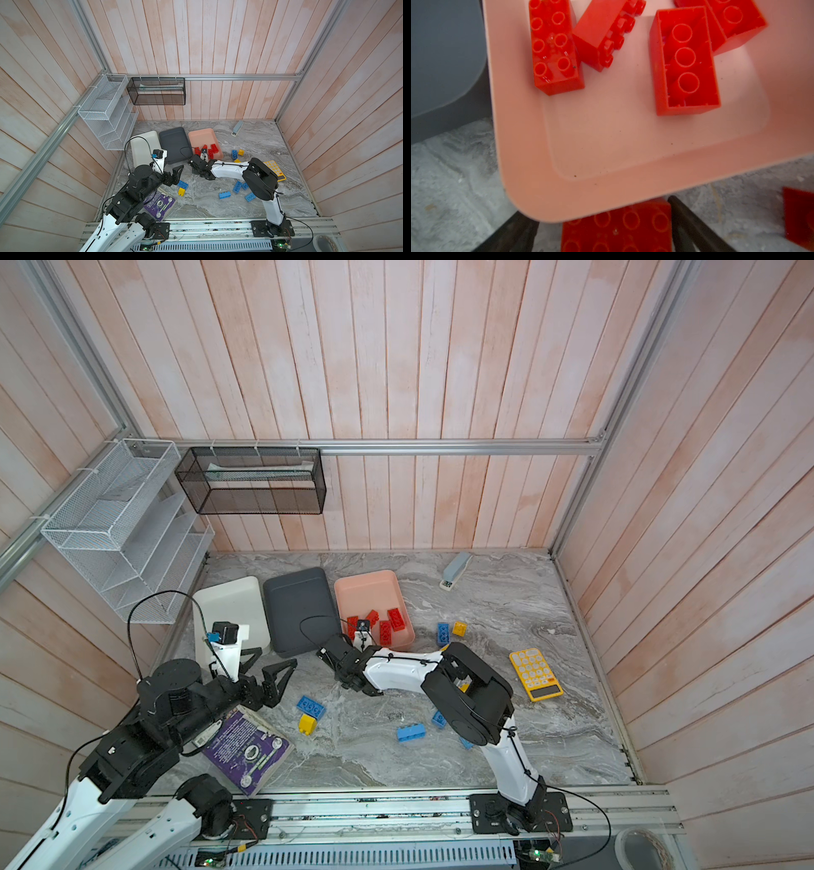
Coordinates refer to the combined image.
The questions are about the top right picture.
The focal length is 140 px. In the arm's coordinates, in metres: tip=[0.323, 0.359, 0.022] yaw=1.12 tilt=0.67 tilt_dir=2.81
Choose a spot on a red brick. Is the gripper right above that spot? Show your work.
Red brick: pixel (618, 229)
Going straight down, the gripper lands at: (601, 203)
Error right in the image ≈ 0.012 m
Error up in the image ≈ -0.010 m
Image right, in the arm's axes = (cos(yaw), sin(yaw)) = (cos(1.12), sin(1.12)) = (0.436, 0.900)
Image up, in the arm's axes = (-sin(yaw), cos(yaw)) = (-0.900, 0.436)
Move = error right × image right + error up × image up = 0.012 × (0.436, 0.900) + (-0.010) × (-0.900, 0.436) = (0.014, 0.006) m
New position = tip + move = (0.323, 0.359) + (0.014, 0.006) = (0.337, 0.365) m
Length of the move = √(0.014² + 0.006²) = 0.015 m
Lined up (within 0.02 m)? 0.015 < 0.02, so yes
